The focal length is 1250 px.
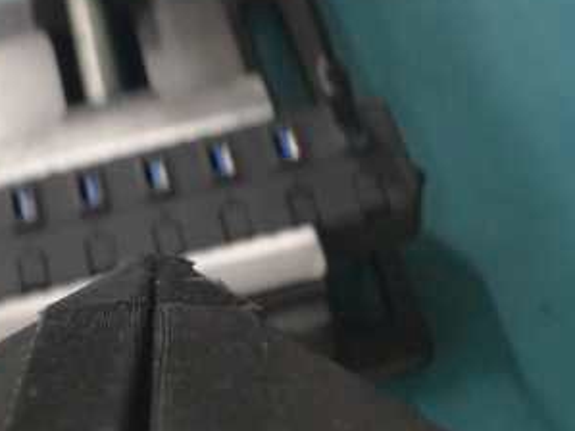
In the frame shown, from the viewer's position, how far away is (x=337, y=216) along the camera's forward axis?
1.224 feet

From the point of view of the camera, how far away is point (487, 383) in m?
0.40

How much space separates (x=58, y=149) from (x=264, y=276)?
83 mm

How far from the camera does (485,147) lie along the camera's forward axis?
0.45 meters

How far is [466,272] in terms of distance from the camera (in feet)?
1.39

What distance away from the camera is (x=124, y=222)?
374 millimetres

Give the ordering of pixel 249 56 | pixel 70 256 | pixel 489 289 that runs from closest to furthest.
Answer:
pixel 70 256 → pixel 489 289 → pixel 249 56

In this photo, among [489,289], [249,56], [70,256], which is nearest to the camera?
[70,256]

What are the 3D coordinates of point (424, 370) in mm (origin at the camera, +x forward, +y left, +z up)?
(402, -44, -50)

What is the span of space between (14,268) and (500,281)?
6.35 inches

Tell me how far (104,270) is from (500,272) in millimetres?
137

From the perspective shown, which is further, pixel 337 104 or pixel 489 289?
pixel 489 289

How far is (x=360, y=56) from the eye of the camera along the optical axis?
48.5 centimetres

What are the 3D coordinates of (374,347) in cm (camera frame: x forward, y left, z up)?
(39.7, -2.7, -4.2)

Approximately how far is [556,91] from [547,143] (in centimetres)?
2.5

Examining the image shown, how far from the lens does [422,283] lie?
0.42 metres

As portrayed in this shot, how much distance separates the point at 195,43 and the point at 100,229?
0.350 ft

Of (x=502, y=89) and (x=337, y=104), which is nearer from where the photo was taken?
(x=337, y=104)

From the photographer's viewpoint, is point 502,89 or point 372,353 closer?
point 372,353

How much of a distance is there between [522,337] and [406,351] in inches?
1.57

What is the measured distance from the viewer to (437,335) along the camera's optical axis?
0.41m

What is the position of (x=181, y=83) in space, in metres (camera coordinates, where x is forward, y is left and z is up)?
(0.441, 0.037, 0.047)

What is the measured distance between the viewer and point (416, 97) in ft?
1.54
